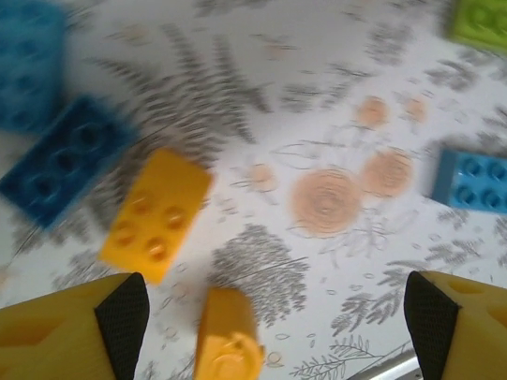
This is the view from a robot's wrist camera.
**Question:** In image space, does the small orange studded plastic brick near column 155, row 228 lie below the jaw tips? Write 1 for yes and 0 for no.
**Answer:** 0

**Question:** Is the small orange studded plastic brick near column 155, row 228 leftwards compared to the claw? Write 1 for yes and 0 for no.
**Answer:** 1

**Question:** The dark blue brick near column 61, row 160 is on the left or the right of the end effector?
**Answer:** left

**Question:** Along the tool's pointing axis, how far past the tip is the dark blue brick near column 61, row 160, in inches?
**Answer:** 3.3

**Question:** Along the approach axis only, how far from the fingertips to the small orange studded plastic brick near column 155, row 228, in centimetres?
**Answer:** 6.3

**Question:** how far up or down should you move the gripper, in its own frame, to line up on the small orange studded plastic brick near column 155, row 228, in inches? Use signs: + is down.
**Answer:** 1.1

